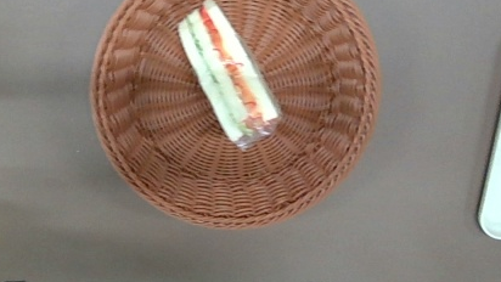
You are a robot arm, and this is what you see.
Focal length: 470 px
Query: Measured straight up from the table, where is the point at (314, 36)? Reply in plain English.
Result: Relative to the table, the height of the point at (314, 36) is 0.016 metres.
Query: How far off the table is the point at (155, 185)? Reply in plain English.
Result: Relative to the table, the height of the point at (155, 185) is 0.041 metres.
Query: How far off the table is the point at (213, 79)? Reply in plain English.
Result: The point at (213, 79) is 0.092 metres above the table.
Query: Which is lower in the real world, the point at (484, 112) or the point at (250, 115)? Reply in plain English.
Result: The one that's lower is the point at (484, 112).
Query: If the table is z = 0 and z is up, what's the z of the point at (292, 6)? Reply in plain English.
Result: Measured up from the table, the point at (292, 6) is at 0.016 metres.
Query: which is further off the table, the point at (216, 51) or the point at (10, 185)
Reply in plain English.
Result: Of the point at (216, 51) and the point at (10, 185), the point at (216, 51) is higher.
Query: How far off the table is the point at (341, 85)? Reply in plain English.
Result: Measured up from the table, the point at (341, 85) is at 0.027 metres.
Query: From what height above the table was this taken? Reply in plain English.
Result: The camera is 0.525 metres above the table.
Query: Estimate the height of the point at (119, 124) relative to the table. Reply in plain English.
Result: Relative to the table, the height of the point at (119, 124) is 0.038 metres.
